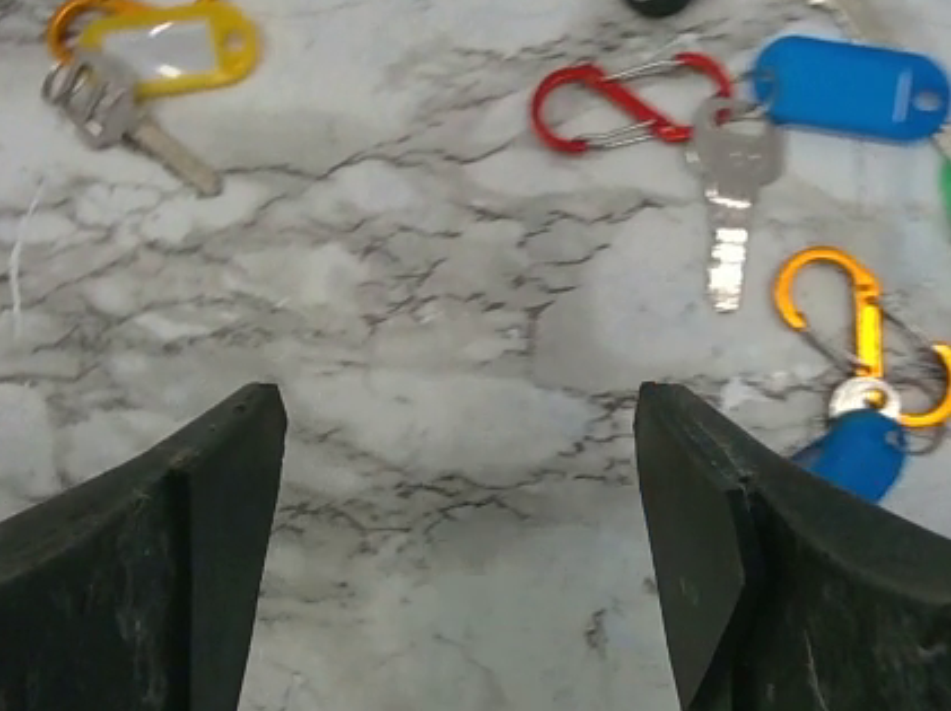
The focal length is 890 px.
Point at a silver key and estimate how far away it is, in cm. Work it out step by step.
Pixel: (737, 156)
Opposite edges: (708, 294), (744, 115)
Size in the image = sqrt((744 - 708)^2 + (294 - 115)^2) = 183 px
Actual size ≈ 4.6 cm
Depth = focal length * actual size / size in the image = 890 * 4.6 / 183 = 22.4 cm
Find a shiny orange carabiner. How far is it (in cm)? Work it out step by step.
Pixel: (868, 310)
Opposite edges: (788, 263), (880, 340)
Size in the image = sqrt((880 - 788)^2 + (340 - 263)^2) = 120 px
Actual size ≈ 2.8 cm
Depth = focal length * actual size / size in the image = 890 * 2.8 / 120 = 20.8 cm
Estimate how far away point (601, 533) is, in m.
0.215
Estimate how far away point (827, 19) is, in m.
0.227
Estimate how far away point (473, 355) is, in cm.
22.5
